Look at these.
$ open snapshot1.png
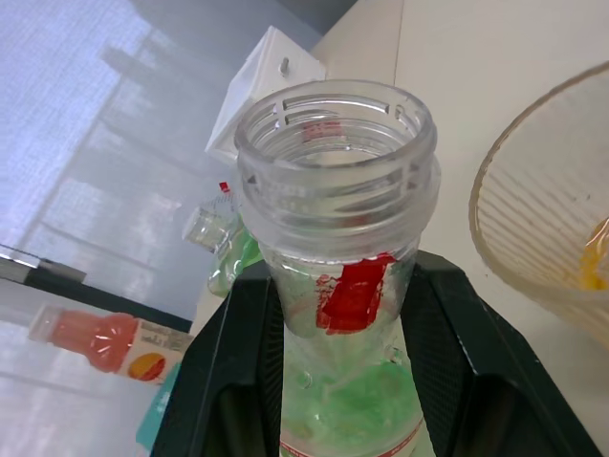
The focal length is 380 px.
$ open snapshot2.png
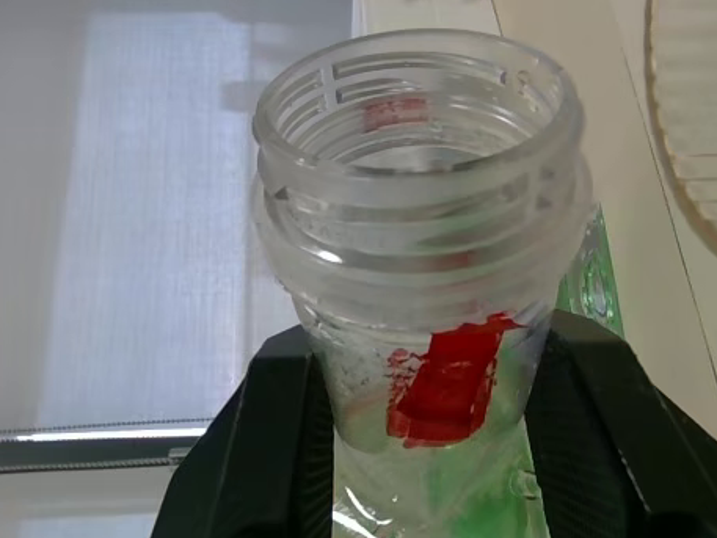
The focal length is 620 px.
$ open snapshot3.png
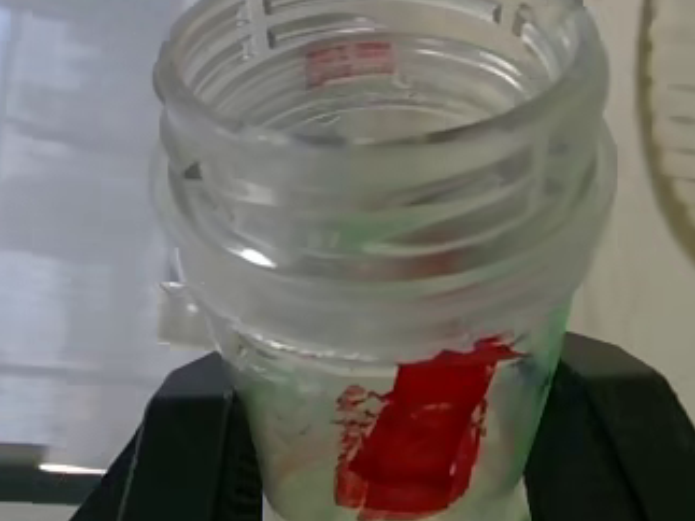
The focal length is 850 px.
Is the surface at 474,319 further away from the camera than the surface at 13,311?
no

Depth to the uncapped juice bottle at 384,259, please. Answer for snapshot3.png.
roughly 2.4 inches

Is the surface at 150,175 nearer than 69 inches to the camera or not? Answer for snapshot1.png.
yes

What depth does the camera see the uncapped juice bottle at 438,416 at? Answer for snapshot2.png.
roughly 2.9 inches

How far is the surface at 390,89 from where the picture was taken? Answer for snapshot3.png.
roughly 3.3 inches

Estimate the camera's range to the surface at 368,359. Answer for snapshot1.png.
roughly 3.7 inches

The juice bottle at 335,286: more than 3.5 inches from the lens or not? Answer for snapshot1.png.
no

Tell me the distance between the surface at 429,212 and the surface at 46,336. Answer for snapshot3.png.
roughly 27.8 inches

